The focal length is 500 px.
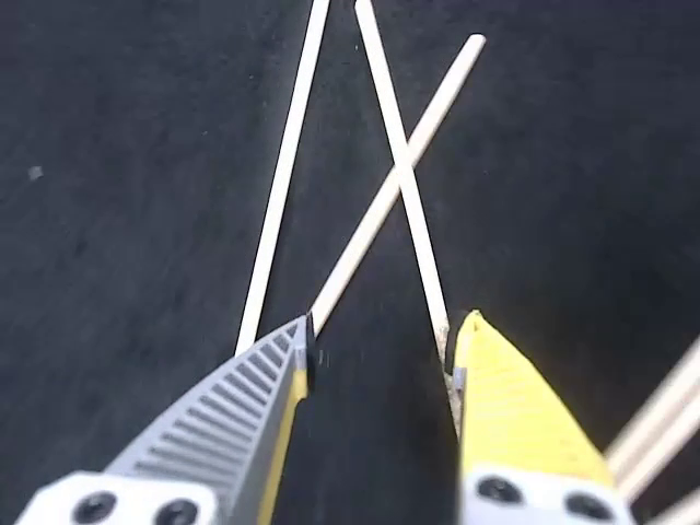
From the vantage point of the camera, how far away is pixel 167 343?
0.180m

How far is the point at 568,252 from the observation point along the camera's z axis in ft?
0.599

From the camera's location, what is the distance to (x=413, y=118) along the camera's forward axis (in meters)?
0.187

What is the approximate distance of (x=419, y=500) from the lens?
0.176 m

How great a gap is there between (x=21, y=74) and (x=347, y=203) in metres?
0.133

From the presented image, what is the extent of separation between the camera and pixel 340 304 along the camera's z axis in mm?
180

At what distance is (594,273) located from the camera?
0.182 m

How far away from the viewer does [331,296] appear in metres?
0.179

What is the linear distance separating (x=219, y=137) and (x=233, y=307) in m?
0.064

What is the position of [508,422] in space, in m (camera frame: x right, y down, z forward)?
(0.032, 0.031, 0.094)

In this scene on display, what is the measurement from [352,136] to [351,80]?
0.021 metres

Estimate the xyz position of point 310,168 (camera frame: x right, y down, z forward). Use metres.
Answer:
(-0.010, -0.032, 0.185)

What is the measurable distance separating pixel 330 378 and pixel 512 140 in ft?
0.362

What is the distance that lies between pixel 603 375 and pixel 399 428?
0.246 feet

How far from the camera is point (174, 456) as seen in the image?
0.276 feet

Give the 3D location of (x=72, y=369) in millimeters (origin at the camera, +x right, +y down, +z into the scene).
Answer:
(-96, 41, 181)

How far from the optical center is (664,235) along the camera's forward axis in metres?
0.183

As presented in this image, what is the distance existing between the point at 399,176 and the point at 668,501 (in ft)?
0.492
